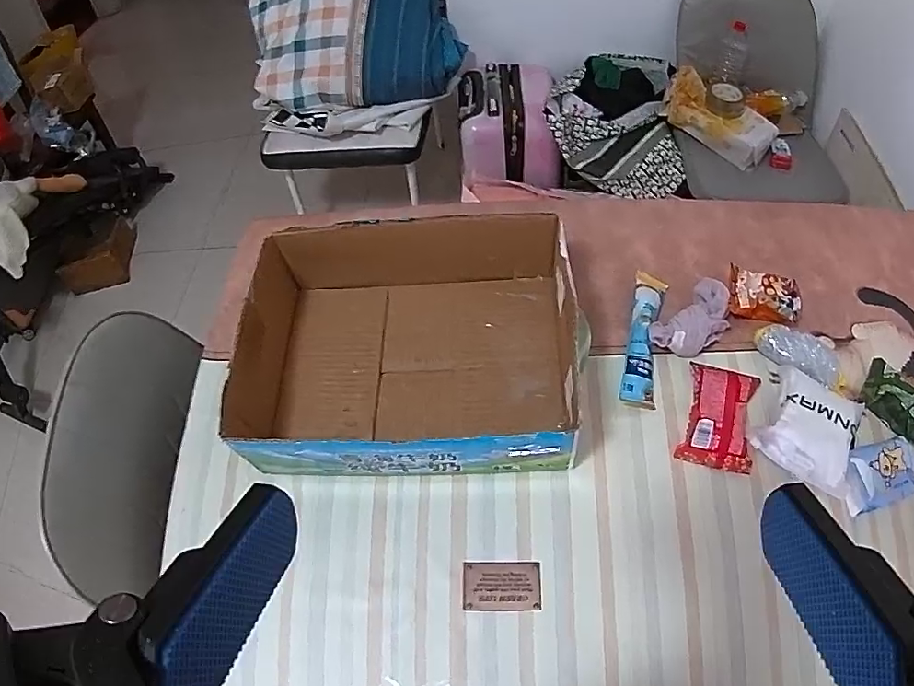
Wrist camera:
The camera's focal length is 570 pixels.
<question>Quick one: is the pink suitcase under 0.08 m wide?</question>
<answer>no</answer>
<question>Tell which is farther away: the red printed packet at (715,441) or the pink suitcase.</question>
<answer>the pink suitcase</answer>
